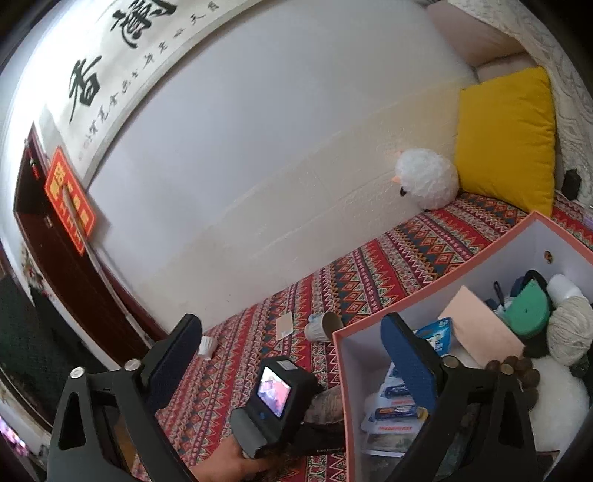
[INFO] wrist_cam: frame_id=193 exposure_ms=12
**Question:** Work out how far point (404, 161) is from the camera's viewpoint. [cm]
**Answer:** approximately 55.2 centimeters

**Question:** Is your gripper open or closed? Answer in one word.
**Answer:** Open

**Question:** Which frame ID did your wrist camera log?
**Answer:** Frame ID 193

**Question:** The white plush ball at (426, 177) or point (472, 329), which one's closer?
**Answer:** point (472, 329)

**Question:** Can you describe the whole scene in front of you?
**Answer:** You are looking at a seat or bed covered with a patterned cloth, with a cushion and a fluffy toy against a plain wall. An open box full of assorted items, including yarn and packets, sits on the right, and a hand holds a dark device with a lit screen near the bottom. Calligraphy hangs on the wall at the upper left, near a doorway.

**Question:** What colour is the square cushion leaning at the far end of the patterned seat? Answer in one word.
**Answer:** Yellow

